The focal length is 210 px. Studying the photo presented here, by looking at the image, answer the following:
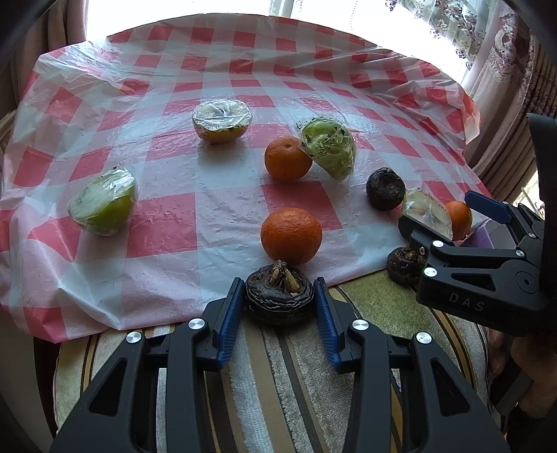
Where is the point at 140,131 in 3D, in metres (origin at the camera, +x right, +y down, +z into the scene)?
(-0.182, -0.130, 0.215)

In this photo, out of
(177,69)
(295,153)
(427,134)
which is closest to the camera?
(295,153)

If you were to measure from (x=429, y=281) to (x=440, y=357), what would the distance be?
0.042 meters

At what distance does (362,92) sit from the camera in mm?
468

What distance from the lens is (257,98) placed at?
30.2 cm

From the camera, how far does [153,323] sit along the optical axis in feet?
0.349

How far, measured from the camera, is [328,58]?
17.66 inches

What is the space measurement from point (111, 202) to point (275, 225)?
0.113 metres

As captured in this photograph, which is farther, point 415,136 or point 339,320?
point 415,136

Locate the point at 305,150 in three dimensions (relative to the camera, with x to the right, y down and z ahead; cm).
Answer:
(2.1, -6.6, 16.5)

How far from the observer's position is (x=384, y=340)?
6.4 centimetres

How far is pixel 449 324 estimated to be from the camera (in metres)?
0.105

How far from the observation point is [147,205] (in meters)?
0.154

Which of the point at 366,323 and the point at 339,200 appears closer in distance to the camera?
the point at 366,323

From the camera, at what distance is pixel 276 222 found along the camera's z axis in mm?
126

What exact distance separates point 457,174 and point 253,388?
0.456 metres

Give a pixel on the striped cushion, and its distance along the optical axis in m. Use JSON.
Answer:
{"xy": [279, 383], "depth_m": 0.086}

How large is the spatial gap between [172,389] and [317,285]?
0.088 m
